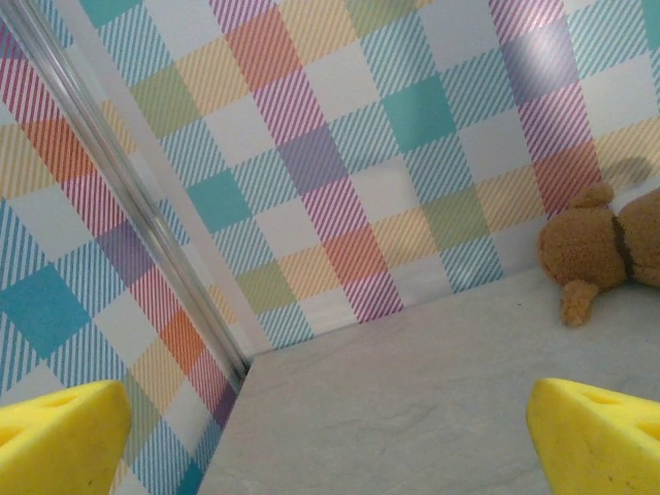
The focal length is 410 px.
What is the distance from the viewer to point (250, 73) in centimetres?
59.8

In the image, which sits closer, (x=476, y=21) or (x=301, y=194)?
(x=476, y=21)

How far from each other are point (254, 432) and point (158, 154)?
459mm

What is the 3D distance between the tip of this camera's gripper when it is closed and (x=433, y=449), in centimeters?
40.2

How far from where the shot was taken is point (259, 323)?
29.96 inches

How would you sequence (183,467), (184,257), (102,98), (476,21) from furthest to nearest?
(184,257) > (102,98) > (183,467) > (476,21)

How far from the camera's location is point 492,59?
1.841ft

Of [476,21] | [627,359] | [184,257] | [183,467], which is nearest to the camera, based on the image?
[627,359]

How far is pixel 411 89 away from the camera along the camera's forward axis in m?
0.586

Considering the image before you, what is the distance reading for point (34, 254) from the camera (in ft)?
1.568

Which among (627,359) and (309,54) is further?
(309,54)

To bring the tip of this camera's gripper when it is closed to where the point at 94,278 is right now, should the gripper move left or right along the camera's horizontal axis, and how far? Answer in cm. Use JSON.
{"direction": "left", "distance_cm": 31.5}

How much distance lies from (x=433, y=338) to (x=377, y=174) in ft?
0.866

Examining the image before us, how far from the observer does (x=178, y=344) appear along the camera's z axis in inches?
26.37

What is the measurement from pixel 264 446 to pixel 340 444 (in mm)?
119

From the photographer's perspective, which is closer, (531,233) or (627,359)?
(627,359)

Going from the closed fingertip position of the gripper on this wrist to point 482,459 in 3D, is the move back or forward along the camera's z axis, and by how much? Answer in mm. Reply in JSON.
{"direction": "forward", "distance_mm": 305}

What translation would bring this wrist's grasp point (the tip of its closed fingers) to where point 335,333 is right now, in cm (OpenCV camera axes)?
(2.0, 11.8, 64.2)

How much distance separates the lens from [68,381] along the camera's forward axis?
463mm

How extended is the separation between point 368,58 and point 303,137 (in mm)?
147

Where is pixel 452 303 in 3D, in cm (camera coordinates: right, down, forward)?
(20.9, 9.0, 66.2)

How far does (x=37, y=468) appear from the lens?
0.066 meters

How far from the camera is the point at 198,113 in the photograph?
0.628 metres

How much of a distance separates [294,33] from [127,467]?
616mm

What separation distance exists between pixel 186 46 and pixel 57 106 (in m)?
0.209

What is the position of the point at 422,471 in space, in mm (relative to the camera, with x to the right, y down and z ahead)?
(101, 230, 414)

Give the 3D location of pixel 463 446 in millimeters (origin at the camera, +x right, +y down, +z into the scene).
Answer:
(146, 206, 420)
